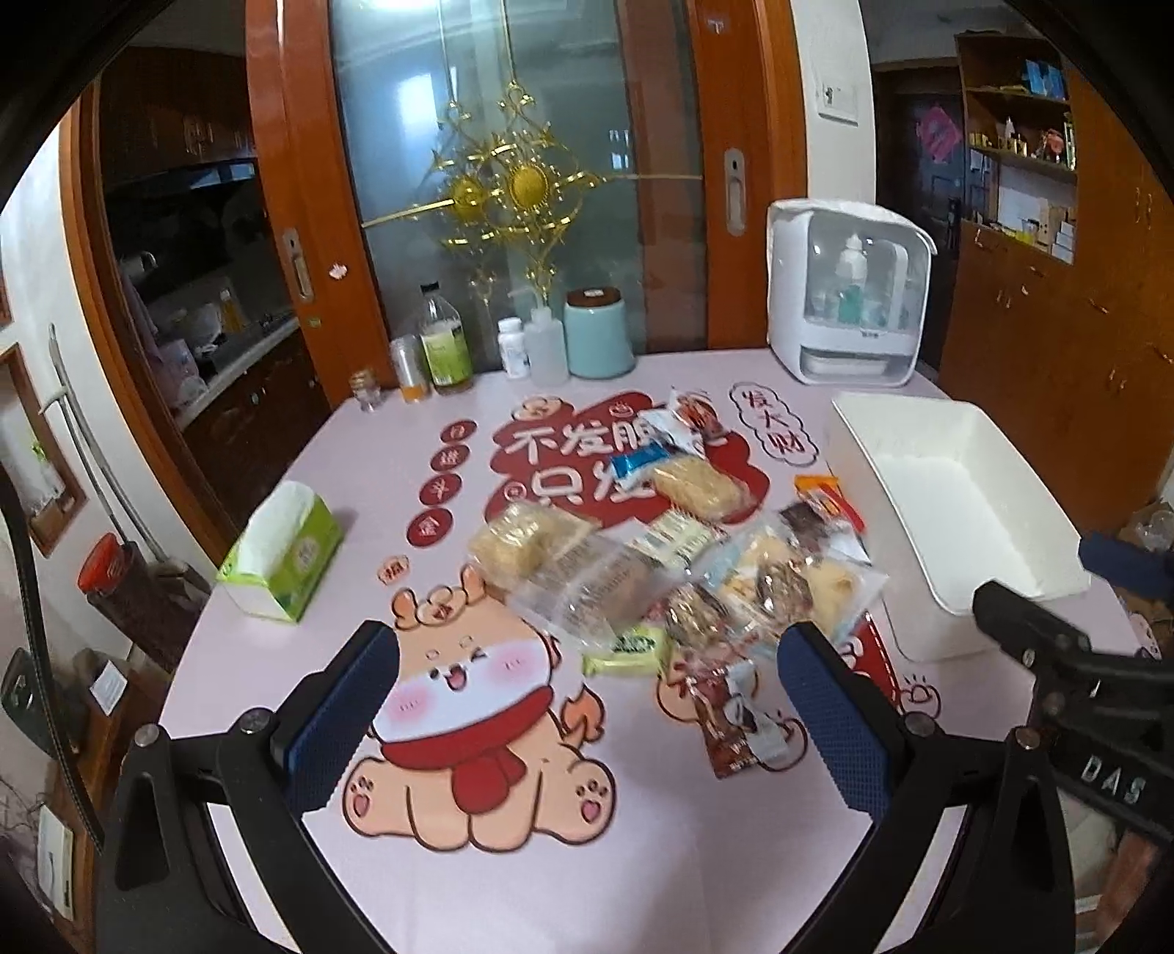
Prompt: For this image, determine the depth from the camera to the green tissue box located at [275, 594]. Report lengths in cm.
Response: Looks like 36 centimeters.

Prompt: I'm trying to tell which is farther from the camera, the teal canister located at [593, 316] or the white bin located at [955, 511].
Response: My answer is the teal canister.

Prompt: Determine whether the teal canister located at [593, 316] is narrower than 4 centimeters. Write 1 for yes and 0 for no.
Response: 0

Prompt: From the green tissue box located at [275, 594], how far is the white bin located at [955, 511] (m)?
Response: 0.75 meters

